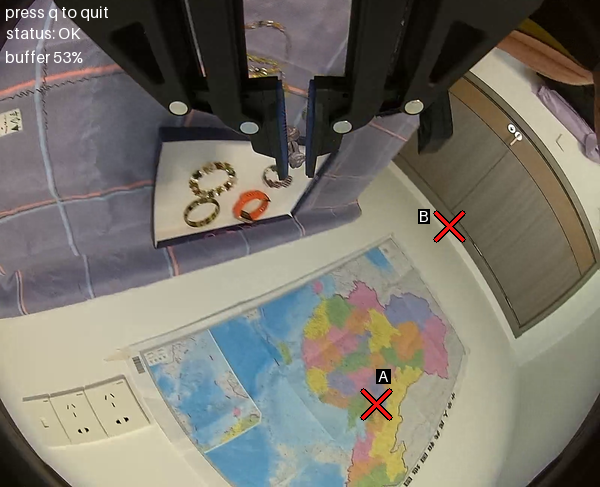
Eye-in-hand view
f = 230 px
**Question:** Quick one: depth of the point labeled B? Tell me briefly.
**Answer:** About 134.4 centimetres.

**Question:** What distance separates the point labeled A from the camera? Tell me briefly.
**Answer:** Roughly 38.7 centimetres from the viewpoint.

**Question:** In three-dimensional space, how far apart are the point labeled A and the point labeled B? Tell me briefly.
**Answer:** About 134.9 centimetres, straight-line.

